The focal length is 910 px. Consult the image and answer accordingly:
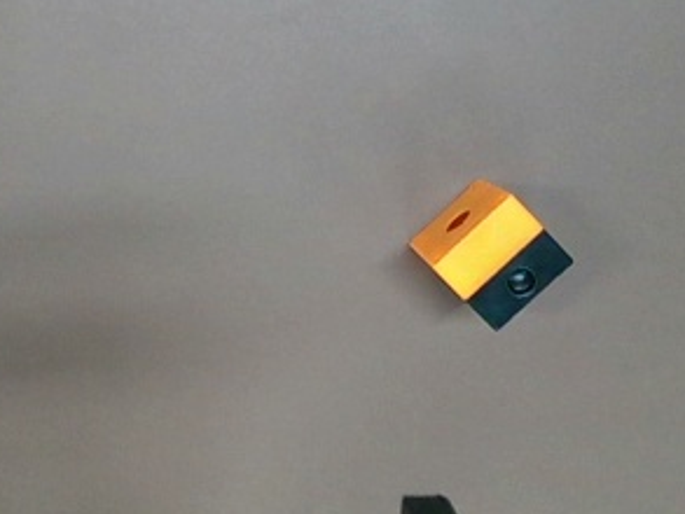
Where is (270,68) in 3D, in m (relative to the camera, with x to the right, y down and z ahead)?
(-0.052, -0.136, 0.645)

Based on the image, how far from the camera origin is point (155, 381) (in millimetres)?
688

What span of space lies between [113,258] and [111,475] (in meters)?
0.174

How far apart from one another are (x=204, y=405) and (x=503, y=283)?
9.55 inches

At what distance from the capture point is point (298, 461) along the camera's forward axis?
72.0 cm

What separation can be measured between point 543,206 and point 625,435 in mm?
195

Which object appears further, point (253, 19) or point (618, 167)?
point (618, 167)

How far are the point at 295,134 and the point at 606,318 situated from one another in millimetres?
275

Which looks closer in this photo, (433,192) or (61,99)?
(61,99)

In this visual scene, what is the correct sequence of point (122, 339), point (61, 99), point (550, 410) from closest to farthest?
point (61, 99), point (122, 339), point (550, 410)

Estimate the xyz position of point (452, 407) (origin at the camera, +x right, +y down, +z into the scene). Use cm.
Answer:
(8.1, 11.4, 72.7)

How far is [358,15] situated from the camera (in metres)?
0.645

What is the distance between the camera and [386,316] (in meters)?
0.702

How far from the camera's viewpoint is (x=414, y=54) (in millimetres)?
658

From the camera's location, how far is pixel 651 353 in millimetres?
739

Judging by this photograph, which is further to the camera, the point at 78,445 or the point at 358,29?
the point at 78,445

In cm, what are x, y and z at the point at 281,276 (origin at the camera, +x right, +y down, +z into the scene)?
(-4.7, 1.4, 68.3)

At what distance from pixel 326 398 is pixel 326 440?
0.113 ft

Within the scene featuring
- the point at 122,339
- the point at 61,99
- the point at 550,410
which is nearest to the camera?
the point at 61,99

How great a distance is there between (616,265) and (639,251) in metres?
0.020

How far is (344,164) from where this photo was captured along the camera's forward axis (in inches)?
26.36

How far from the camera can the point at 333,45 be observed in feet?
2.125

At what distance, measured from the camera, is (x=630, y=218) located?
711 millimetres
